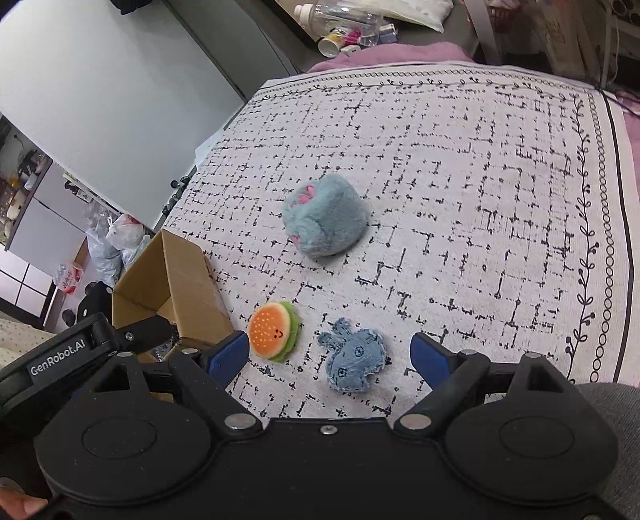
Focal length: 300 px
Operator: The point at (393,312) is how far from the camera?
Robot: 27.4 cm
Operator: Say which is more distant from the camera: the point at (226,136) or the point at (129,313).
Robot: The point at (226,136)
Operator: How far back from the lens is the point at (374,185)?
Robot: 35.7 cm
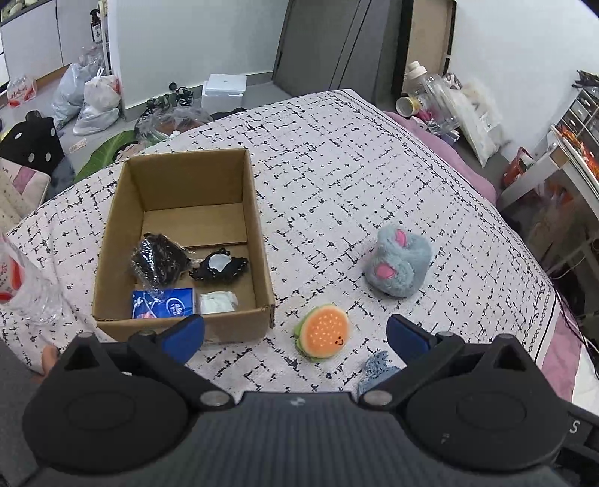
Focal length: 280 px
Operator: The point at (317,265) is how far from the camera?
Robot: 35.3 cm
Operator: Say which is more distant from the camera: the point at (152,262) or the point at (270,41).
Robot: The point at (270,41)
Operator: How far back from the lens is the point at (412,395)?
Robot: 6.2 cm
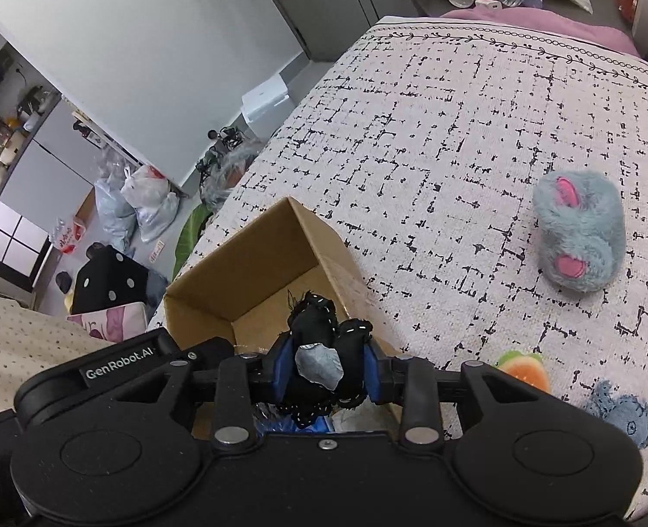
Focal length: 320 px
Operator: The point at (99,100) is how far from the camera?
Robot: 86.5 cm
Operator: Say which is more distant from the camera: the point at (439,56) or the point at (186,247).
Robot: The point at (186,247)
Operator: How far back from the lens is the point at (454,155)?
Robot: 30.4 cm
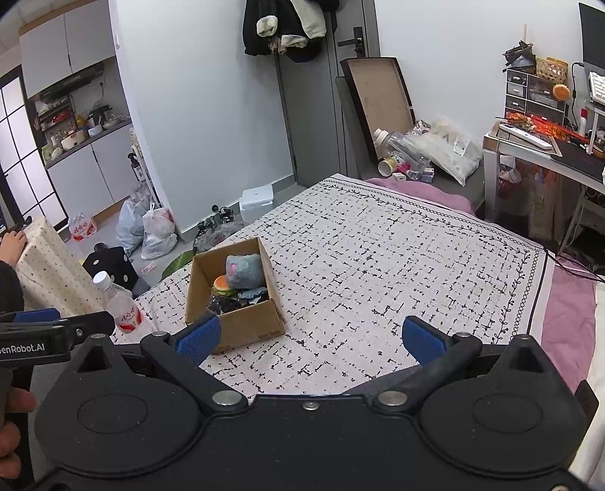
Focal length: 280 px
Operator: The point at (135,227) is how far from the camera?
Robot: 153.5 cm
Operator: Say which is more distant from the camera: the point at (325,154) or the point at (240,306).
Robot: The point at (325,154)
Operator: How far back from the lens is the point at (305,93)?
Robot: 152.0 cm
